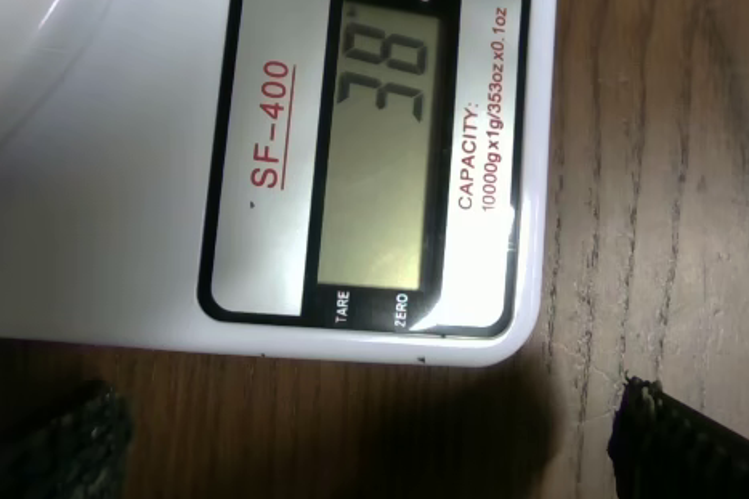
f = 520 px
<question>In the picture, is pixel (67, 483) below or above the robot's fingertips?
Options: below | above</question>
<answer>below</answer>
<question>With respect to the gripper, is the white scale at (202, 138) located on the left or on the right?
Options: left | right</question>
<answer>left</answer>
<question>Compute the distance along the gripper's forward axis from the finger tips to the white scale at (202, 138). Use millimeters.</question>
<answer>17 mm</answer>
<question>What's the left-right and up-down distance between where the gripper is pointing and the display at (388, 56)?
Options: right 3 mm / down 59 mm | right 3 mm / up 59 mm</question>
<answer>right 3 mm / up 59 mm</answer>
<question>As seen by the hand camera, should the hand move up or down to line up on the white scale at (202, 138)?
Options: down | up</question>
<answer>up</answer>
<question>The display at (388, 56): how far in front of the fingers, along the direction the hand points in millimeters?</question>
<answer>31 mm</answer>
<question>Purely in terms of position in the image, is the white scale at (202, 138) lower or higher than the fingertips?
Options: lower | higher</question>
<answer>higher</answer>
